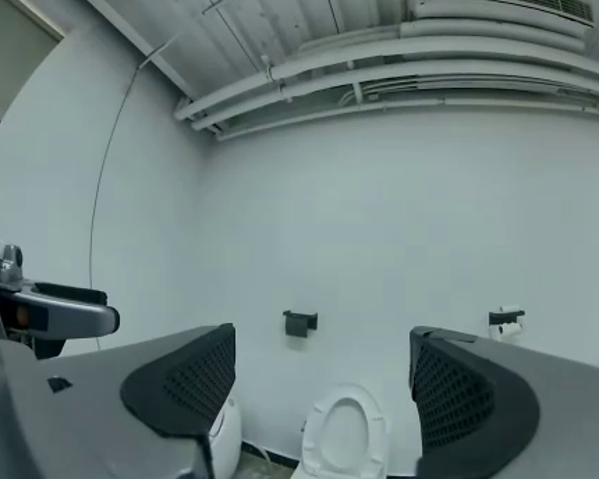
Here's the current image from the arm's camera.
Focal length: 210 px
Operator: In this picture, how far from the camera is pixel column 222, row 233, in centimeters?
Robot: 159.6
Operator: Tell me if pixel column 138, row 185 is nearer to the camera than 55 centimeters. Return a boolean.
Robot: False
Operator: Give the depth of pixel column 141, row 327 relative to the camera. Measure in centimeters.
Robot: 127.2
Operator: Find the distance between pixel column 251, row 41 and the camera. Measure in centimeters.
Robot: 116.8
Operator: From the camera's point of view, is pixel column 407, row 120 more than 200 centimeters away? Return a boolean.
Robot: False
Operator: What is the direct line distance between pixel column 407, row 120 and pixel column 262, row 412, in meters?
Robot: 2.211
